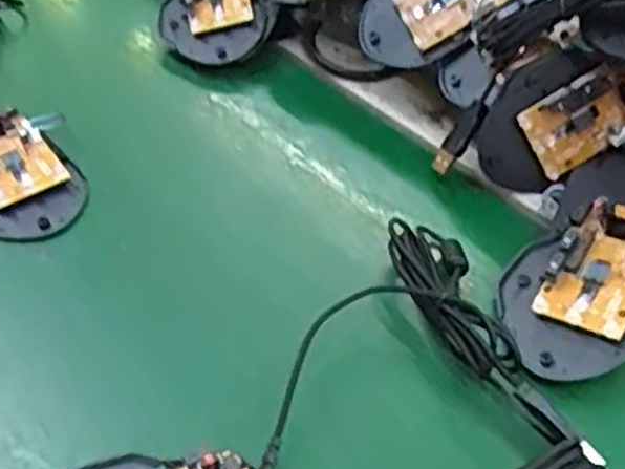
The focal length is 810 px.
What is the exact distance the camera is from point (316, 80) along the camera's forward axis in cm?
56.0

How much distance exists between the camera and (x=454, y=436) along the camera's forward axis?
15.42 inches

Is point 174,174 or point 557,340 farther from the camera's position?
point 174,174

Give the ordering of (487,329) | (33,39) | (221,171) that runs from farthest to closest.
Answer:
(33,39) > (221,171) > (487,329)

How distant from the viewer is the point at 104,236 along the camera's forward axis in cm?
44.6

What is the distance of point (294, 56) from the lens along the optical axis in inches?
22.13

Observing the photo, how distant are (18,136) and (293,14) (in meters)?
0.207

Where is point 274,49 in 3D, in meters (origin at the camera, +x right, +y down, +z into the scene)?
(-0.026, -0.127, 0.556)

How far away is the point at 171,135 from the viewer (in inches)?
20.00

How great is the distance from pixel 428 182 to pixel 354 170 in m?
0.050

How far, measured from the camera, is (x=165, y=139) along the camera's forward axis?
0.508 m

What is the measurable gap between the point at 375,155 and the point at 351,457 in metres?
0.217

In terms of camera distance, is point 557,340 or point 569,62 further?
point 569,62

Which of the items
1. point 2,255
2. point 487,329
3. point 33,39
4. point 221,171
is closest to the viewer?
point 487,329

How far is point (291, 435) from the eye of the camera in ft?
1.202

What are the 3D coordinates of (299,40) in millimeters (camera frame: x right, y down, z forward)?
(-9, -136, 565)

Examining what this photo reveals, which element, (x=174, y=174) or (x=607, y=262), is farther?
(x=174, y=174)

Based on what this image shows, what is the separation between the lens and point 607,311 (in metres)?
0.386

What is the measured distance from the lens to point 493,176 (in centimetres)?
46.6

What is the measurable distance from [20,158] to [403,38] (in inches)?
9.44

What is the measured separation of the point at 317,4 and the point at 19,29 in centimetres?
22.5

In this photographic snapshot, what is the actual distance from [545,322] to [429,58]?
0.601 feet

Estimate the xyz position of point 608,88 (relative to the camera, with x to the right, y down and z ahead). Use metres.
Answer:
(0.164, -0.081, 0.447)
